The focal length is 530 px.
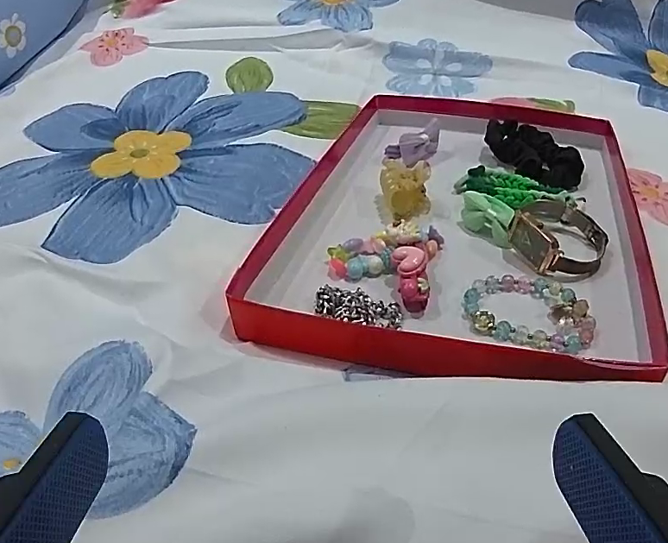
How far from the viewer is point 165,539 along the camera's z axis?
134mm

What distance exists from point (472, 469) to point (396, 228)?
0.553 ft

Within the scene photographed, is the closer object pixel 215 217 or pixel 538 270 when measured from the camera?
pixel 538 270

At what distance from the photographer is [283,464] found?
0.506ft

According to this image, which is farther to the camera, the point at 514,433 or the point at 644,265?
the point at 644,265

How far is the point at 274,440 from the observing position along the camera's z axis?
16.1cm

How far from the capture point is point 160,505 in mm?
141

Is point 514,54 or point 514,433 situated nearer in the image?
point 514,433

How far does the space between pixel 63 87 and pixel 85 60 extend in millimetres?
54

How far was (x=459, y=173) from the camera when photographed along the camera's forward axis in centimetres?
38.6

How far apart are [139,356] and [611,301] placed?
0.779ft

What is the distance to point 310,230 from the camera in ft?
1.056

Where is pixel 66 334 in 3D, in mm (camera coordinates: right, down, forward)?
(-135, 32, 244)

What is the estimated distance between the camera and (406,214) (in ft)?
1.132

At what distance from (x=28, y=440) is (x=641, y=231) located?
1.072 feet

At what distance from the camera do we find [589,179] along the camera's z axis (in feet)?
1.212

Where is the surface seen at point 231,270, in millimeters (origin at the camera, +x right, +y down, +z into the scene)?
(-57, 0, 292)

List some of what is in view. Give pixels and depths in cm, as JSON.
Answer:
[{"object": "red tray", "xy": [443, 348], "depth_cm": 21.9}]
